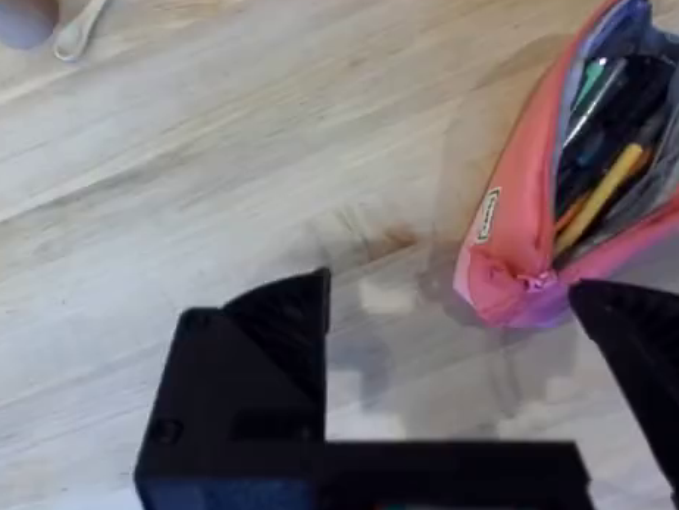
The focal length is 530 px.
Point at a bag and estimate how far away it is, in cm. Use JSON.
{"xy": [513, 281], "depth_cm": 30.9}
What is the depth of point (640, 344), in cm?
16.9
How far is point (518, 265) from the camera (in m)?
0.310
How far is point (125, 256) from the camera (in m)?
0.415
